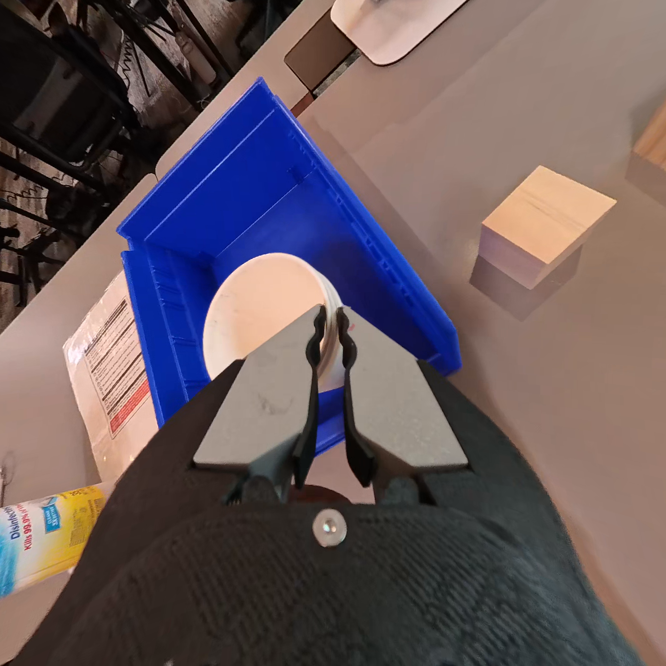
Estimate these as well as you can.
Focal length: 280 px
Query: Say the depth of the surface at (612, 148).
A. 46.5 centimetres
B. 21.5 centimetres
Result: B
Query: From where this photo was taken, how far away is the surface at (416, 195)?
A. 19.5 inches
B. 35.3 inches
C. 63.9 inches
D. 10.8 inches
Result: D
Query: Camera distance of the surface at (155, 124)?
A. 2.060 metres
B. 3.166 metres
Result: A
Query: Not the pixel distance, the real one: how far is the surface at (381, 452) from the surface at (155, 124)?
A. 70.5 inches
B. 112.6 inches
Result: B
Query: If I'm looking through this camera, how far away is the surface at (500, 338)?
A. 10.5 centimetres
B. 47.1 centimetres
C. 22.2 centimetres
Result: C
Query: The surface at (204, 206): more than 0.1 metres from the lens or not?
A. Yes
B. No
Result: A
